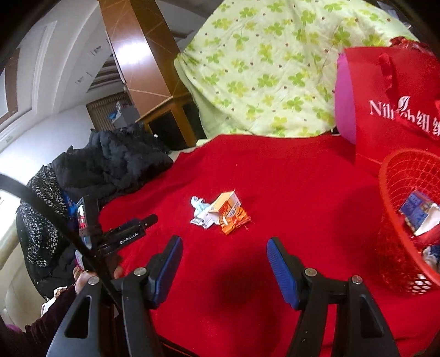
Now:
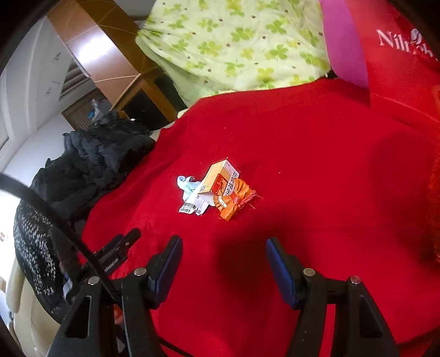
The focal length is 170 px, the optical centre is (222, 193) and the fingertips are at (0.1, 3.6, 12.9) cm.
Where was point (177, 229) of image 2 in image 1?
[185, 236]
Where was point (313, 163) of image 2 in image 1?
[296, 204]
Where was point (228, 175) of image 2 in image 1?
[233, 203]
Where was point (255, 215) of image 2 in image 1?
[247, 235]
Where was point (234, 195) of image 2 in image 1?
[234, 217]
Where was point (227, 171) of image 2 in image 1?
[233, 200]
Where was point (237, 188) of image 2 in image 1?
[237, 213]
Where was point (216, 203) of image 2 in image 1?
[220, 221]
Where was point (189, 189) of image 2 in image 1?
[200, 208]
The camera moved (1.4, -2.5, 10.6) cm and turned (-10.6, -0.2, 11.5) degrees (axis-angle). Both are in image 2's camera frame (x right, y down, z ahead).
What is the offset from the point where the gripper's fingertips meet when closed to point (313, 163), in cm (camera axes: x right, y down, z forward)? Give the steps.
Match in image 1: (296, 204)
Lens distortion: too large to triangulate
Depth ≈ 25.3 cm
Right of the camera ≈ 15.2 cm
Down from the camera ≈ -5.0 cm
From the fingertips = (right, down, depth) - fingertips = (15.2, -5.0, 25.3) - (0.1, 3.6, 12.9) = (15.1, -8.6, 12.4) cm
Would closing now pinch that exact spot? no
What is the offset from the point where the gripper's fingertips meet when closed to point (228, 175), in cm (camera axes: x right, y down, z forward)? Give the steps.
Match in image 1: (233, 203)
Lens distortion: small
Without the rotation = (233, 203) rotated by (10.6, 0.2, -11.5) degrees = (232, 169)
Shift in y = 169 - 175 = -6 px, too small to triangulate
Depth ≈ 31.3 cm
Right of the camera = (x - centre x) · depth / focal length = (228 - 222) · 31.3 / 170 = 1.1 cm
Down from the camera = (y - centre y) · depth / focal length = (175 - 193) · 31.3 / 170 = -3.3 cm
From the fingertips = (right, down, depth) - fingertips = (1.1, -3.3, 31.3) - (0.1, 3.6, 12.9) = (1.0, -6.9, 18.4) cm
Would closing now pinch that exact spot? no
